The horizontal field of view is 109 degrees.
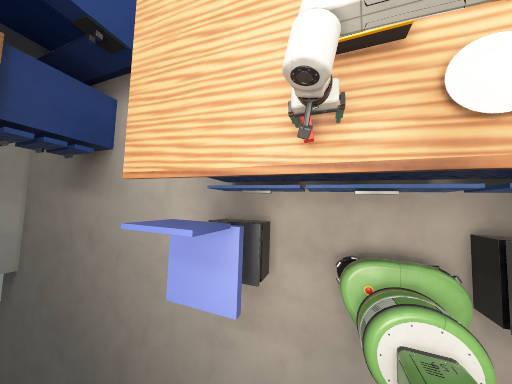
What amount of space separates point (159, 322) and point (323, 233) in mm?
1741

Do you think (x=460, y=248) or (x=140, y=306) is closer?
(x=460, y=248)

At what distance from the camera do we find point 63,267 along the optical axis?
2358 mm

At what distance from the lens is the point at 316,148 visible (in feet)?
1.734

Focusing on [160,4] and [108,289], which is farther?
[108,289]

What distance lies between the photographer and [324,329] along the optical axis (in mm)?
1247

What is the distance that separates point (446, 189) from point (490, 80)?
1.989 ft

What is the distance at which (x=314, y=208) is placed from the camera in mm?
1327

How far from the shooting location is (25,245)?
2736mm

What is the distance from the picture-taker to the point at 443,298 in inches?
33.48

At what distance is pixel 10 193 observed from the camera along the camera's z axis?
105.81 inches

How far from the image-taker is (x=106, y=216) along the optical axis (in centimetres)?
213.3

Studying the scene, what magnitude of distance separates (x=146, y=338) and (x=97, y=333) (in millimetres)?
751

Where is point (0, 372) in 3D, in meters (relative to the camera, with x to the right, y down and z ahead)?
(-3.777, 2.668, 2.724)

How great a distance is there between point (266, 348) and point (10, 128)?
2.652 meters

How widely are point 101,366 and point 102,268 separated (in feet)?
3.338

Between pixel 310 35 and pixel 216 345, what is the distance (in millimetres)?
1991

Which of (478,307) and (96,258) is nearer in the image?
(478,307)

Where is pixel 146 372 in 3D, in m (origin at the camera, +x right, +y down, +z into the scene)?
(-1.045, 1.723, 1.759)

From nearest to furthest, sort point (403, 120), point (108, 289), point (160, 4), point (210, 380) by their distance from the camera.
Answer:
point (403, 120) < point (160, 4) < point (210, 380) < point (108, 289)

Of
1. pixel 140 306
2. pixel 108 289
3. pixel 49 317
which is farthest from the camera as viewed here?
pixel 49 317

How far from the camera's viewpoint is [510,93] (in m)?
0.390

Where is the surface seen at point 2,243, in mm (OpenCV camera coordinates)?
(-3610, 733, 2624)
